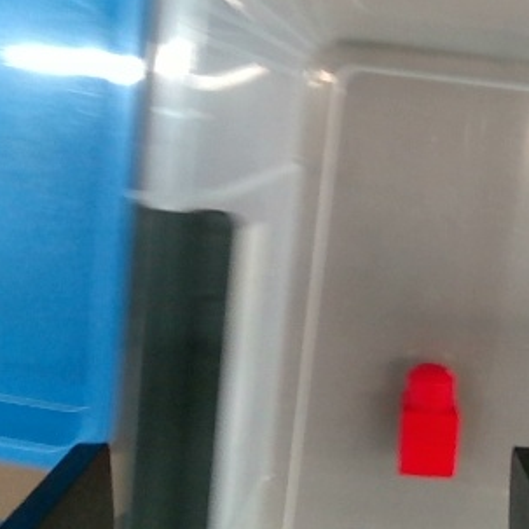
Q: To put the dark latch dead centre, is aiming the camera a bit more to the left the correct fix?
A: Yes
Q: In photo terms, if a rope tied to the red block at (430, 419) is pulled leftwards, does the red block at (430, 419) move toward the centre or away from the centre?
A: Toward the centre
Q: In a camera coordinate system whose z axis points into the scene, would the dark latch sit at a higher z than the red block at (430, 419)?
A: No
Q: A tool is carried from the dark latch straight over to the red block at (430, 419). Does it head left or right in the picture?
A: Right
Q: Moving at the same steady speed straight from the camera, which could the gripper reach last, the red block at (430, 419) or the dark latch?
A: The red block
